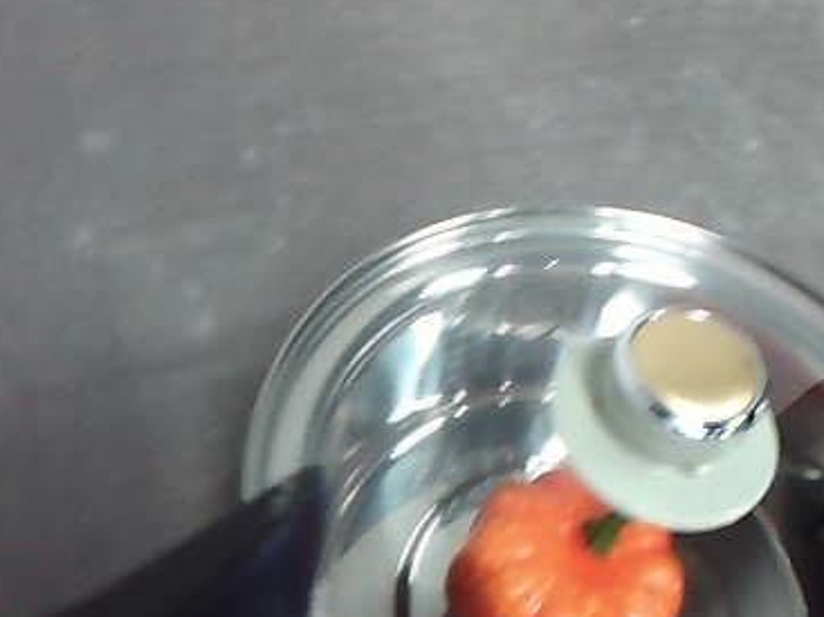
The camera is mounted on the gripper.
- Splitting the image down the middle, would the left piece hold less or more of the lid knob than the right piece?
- less
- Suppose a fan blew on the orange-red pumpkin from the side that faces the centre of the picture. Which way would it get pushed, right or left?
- right
